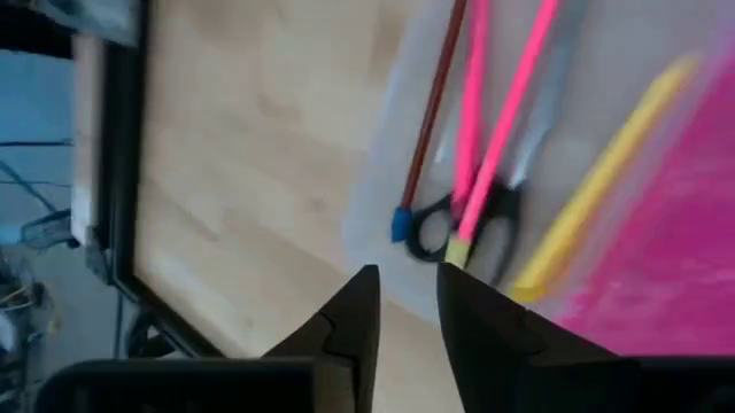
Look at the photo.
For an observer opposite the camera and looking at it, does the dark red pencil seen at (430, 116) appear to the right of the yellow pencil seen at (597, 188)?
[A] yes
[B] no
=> A
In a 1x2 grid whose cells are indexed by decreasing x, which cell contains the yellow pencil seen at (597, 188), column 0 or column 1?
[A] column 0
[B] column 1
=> A
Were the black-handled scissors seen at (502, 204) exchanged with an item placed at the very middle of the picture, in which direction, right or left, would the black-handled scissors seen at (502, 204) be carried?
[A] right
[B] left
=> B
